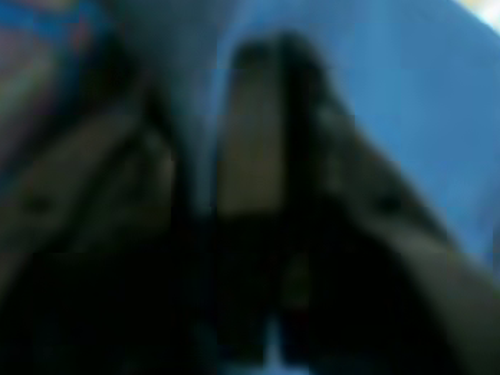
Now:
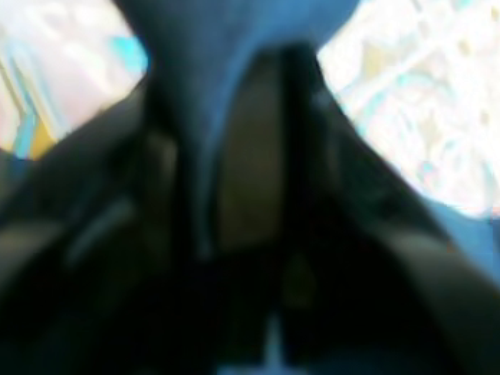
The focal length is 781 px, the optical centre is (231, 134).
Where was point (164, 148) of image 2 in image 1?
on the gripper
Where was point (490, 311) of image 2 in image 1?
on the gripper
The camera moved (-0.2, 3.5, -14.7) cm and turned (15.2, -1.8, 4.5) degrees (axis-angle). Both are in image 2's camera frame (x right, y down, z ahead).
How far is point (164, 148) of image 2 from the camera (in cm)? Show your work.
Same point in image 1: it moves with the camera, so can't triangulate
Depth by eye ≈ 9.9 cm
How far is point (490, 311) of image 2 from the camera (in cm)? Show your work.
Same point in image 1: it moves with the camera, so can't triangulate
Depth by eye ≈ 7.1 cm
